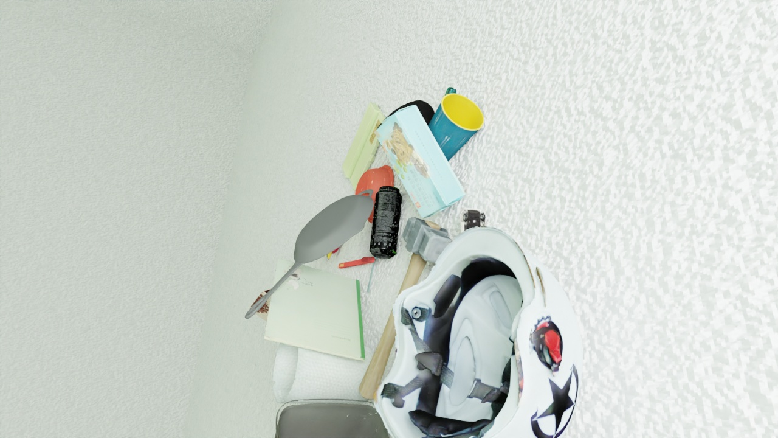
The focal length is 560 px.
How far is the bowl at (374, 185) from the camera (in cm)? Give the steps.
Edges: (394, 176), (368, 219)
True span ≈ 10.9 cm
Apparent span = √((394 − 368)² + (219 − 176)²) = 50 px
Depth = focal length × true span / apparent span = 560 × 10.9 / 50 = 122.1 cm
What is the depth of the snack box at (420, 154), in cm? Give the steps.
Edges: (391, 114), (444, 208)
True span ≈ 17.7 cm
Apparent span = √((444 − 391)² + (208 − 114)²) = 108 px
Depth = focal length × true span / apparent span = 560 × 17.7 / 108 = 91.8 cm
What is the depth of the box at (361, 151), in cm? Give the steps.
Edges: (380, 109), (349, 181)
True span ≈ 18.8 cm
Apparent span = √((380 − 349)² + (181 − 109)²) = 78 px
Depth = focal length × true span / apparent span = 560 × 18.8 / 78 = 135.0 cm
